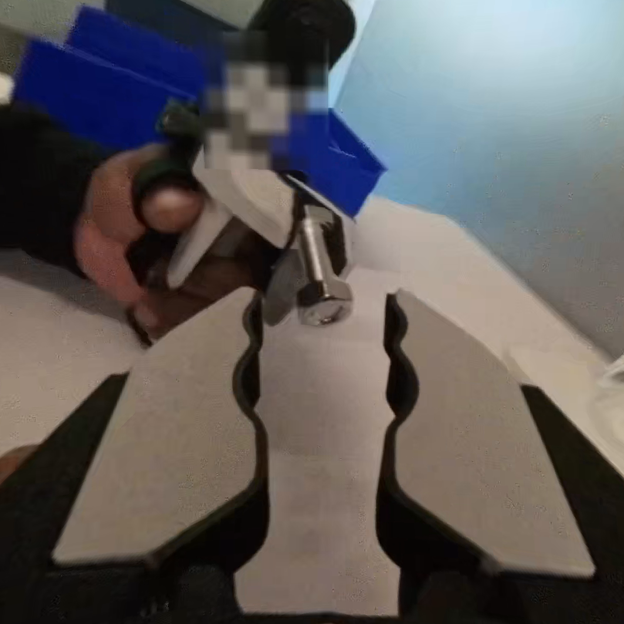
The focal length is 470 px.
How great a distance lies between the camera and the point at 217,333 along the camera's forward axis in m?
0.103

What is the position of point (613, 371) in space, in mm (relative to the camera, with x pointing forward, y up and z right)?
(443, -58, 288)

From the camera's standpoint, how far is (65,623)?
54 millimetres

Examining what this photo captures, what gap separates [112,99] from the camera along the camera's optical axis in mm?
339

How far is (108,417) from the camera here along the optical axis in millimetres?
82

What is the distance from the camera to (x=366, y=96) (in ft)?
3.858

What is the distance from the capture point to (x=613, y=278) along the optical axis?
557mm

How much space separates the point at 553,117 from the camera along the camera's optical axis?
67.1 cm

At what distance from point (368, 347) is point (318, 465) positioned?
0.451 feet

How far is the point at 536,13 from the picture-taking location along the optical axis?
0.731 m

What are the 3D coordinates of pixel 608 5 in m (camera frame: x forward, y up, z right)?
(0.622, 0.402, 0.390)

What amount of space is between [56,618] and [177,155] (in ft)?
0.579

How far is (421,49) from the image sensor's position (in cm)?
99.3

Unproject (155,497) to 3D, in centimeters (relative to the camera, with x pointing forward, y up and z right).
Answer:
(6.8, -2.7, -2.2)
